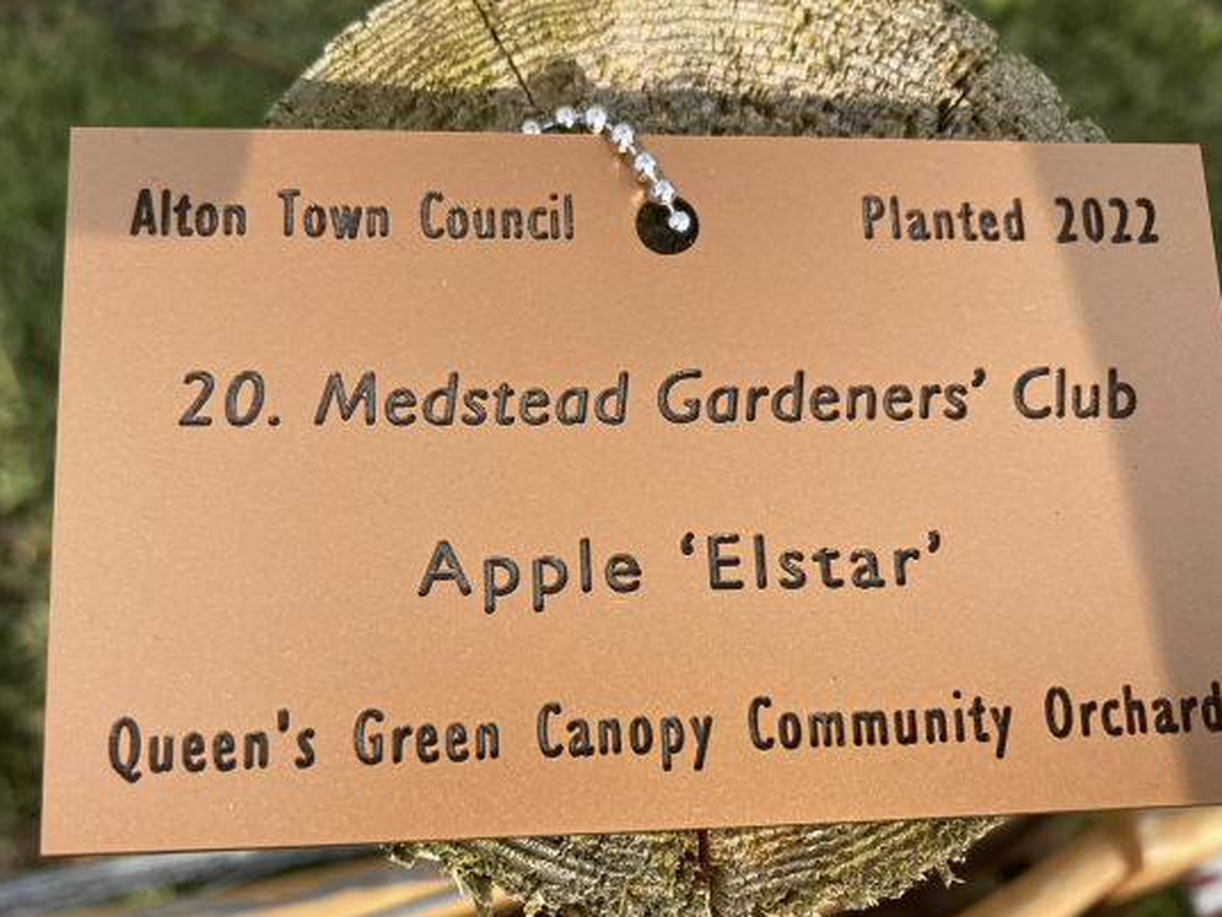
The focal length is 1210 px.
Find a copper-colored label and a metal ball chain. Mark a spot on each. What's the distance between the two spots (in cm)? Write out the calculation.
Copper-colored label: at (645, 494), depth: about 10.1 cm
Metal ball chain: at (624, 149), depth: about 10.4 cm
Offset across the image: about 3.0 cm
Depth offset = 10.4 - 10.1 = 0.3 cm
Total distance = sqrt(offset across the image^2 + depth offset^2) = sqrt(3.0^2 + 0.3^2) = 3.0 cm
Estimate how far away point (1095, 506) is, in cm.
10.4
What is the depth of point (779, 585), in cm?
10.1
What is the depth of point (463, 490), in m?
0.100
